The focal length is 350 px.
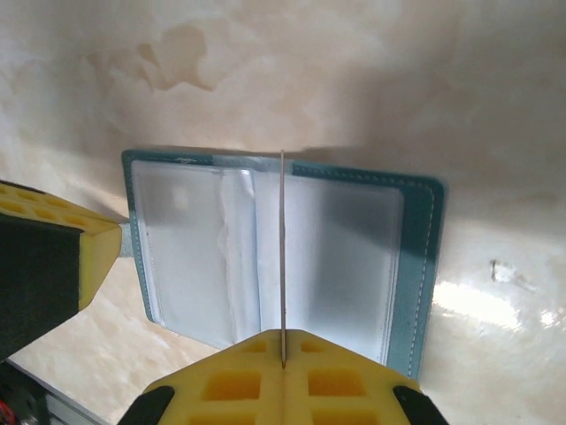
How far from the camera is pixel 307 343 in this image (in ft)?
0.267

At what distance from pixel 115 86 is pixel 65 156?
65 millimetres

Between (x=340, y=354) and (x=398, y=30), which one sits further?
(x=398, y=30)

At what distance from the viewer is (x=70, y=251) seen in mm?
131

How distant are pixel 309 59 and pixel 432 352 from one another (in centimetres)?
12.7

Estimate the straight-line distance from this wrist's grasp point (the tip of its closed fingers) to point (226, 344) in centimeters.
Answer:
9.8

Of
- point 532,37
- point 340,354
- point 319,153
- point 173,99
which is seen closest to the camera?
point 340,354

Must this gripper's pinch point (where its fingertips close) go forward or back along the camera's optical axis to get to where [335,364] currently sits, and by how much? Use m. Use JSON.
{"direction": "back", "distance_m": 0.022}

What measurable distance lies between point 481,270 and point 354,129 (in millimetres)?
69

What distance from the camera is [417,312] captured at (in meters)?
0.140

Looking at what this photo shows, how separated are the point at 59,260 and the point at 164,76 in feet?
0.303

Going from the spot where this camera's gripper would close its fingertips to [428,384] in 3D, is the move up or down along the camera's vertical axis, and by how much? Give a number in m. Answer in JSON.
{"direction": "down", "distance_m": 0.037}

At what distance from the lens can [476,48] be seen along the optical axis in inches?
4.22

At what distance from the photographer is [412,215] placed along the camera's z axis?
13.0 centimetres

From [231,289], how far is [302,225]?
0.047 meters

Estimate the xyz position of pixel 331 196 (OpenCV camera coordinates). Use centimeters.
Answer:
(2.0, -0.8, 14.2)

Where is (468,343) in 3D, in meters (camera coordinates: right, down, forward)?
(0.073, 0.050, 0.135)

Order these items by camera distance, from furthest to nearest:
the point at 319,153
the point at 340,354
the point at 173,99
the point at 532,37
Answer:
the point at 173,99 > the point at 319,153 > the point at 532,37 > the point at 340,354

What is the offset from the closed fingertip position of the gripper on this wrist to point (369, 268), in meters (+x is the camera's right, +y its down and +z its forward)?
(0.035, -0.014, 0.051)

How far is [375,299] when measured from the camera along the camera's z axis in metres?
0.147

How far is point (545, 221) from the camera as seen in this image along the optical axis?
112 mm

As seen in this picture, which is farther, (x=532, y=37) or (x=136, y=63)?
(x=136, y=63)

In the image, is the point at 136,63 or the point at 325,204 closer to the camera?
the point at 325,204

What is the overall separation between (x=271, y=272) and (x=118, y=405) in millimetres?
209

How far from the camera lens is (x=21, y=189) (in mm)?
149

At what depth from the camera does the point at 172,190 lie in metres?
0.165

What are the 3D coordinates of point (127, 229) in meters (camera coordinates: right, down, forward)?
(-0.091, 0.008, 0.203)
